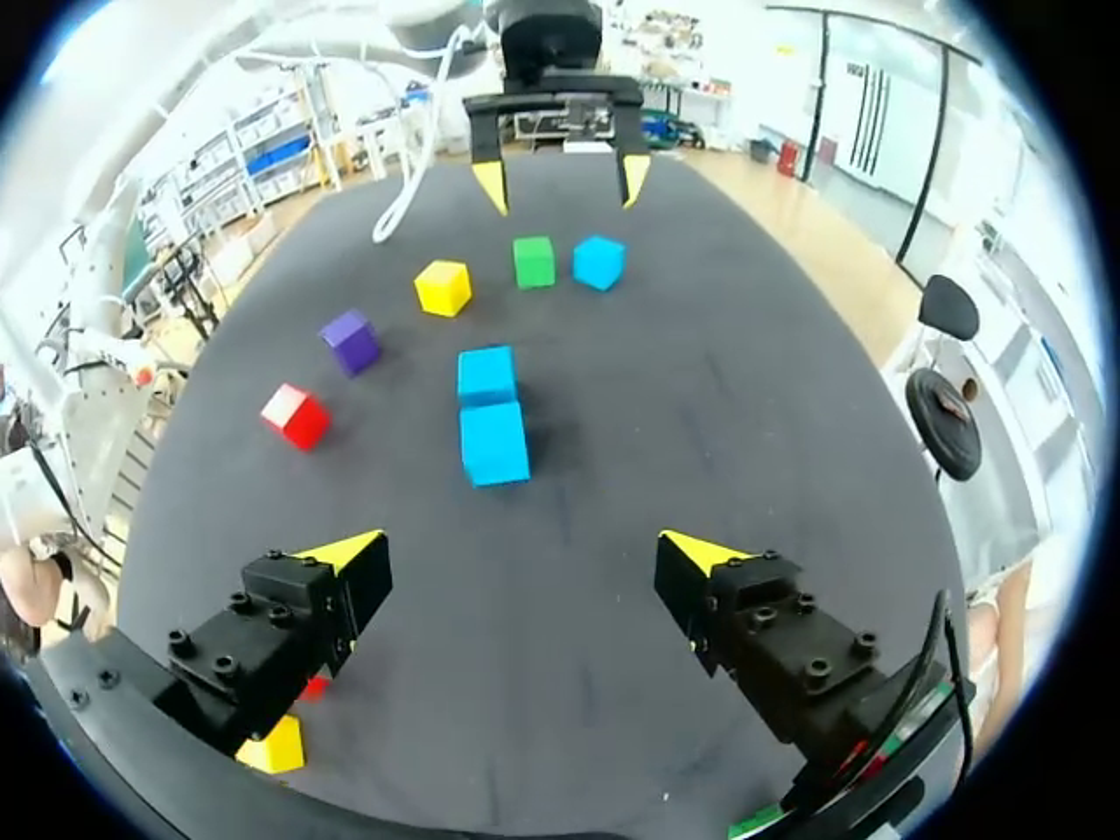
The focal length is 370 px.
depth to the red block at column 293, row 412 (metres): 0.19
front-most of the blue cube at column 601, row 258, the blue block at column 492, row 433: blue block
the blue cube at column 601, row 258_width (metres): 0.04
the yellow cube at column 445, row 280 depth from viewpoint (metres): 0.26
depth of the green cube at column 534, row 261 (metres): 0.27
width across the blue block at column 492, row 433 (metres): 0.03
